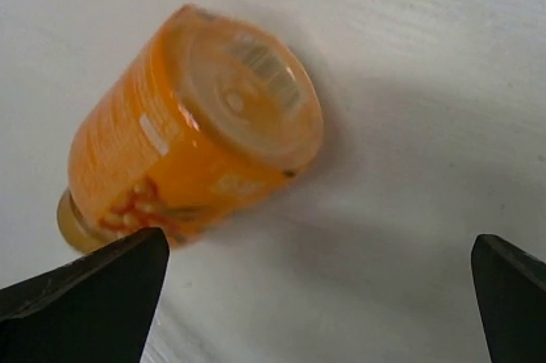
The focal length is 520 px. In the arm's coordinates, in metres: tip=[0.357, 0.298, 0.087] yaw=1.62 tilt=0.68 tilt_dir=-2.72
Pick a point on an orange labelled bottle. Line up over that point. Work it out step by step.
Orange labelled bottle: at (209, 124)
Going straight down, the gripper lands at: (373, 189)
Error right in the picture ≈ -0.031 m
Error up in the picture ≈ 0.035 m
Picture right, in the arm's axes = (cos(yaw), sin(yaw)) = (cos(1.62), sin(1.62)) = (-0.049, 0.999)
Picture up, in the arm's axes = (-sin(yaw), cos(yaw)) = (-0.999, -0.049)
Move = error right · picture right + error up · picture up = -0.031 · (-0.049, 0.999) + 0.035 · (-0.999, -0.049) = (-0.033, -0.033) m
Goal = tip + move = (0.357, 0.298) + (-0.033, -0.033) = (0.324, 0.265) m
Distance to move = √((-0.033)² + (-0.033)²) = 0.047 m
Lined up already (within 0.02 m)? 0.047 ≥ 0.02, so no
